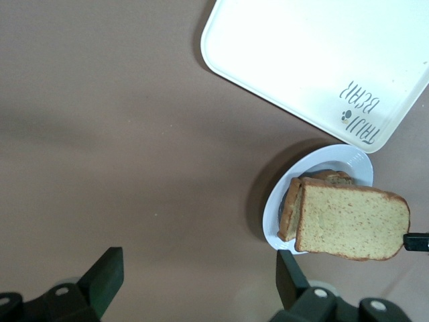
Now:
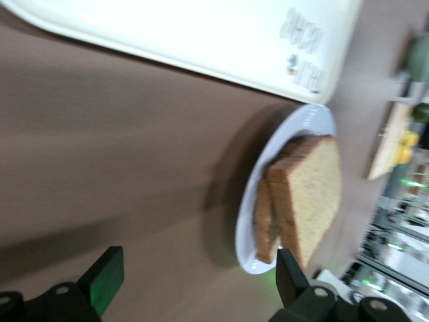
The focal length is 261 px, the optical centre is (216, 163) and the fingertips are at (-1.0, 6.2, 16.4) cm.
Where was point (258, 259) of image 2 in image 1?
[278, 237]
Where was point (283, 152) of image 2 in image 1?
[319, 174]
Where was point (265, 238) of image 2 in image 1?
[286, 220]
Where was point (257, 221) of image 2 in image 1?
[285, 206]
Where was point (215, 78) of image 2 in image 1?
[274, 105]
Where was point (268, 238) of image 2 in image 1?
[288, 220]
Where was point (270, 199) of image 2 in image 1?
[296, 192]
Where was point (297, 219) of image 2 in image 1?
[305, 216]
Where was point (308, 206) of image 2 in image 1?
[322, 217]
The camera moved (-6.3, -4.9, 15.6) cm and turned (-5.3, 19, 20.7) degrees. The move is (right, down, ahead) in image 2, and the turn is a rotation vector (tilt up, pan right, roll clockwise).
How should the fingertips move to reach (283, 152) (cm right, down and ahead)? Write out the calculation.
Same point in image 1: (319, 174)
Lens distortion: small
With the camera's turn undone = (319, 174) rotated by (5.3, -19, -20.7) degrees = (223, 130)
Shift in x = 223 - 283 = -60 px
Pixels from centre = 223 - 216 = 7 px
Depth = (focal length * move right - pixels from centre * move ahead) / shift = (261 * (-6.3) - 7 * 15.6) / (-60) = (-1644.3 - 109.2) / (-60) = -1753.5 / (-60) = 29.2 cm
Right of the camera = (x - centre x) * depth / focal length = (283 - 216) * 29.2 / 261 = 7.5 cm
Down from the camera = (y - centre y) * depth / focal length = (152 - 163) * 29.2 / 261 = -1.2 cm
Offset = (right, down, depth) - fingertips = (7.5, -1.2, 29.2) - (-1.0, 6.2, 16.4) = (8.5, -7.4, 12.8) cm
Is that point where the fingertips would close? no
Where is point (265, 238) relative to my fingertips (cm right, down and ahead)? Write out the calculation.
Same point in image 1: (286, 220)
Lens distortion: small
With the camera's turn undone = (286, 220) rotated by (5.3, -19, -20.7) degrees = (210, 182)
Shift in y = 182 - 238 = -56 px
Pixels from centre = 182 - 163 = 19 px
Depth = (focal length * move down - pixels from centre * move ahead) / shift = (261 * (-4.9) - 19 * 15.6) / (-56) = (-1278.9 - 296.4) / (-56) = -1575.3 / (-56) = 28.1 cm
Right of the camera = (x - centre x) * depth / focal length = (265 - 216) * 28.1 / 261 = 5.3 cm
Down from the camera = (y - centre y) * depth / focal length = (238 - 163) * 28.1 / 261 = 8.1 cm
Offset = (right, down, depth) - fingertips = (5.3, 8.1, 28.1) - (-1.0, 6.2, 16.4) = (6.3, 1.9, 11.7) cm
Is that point where the fingertips would close? no
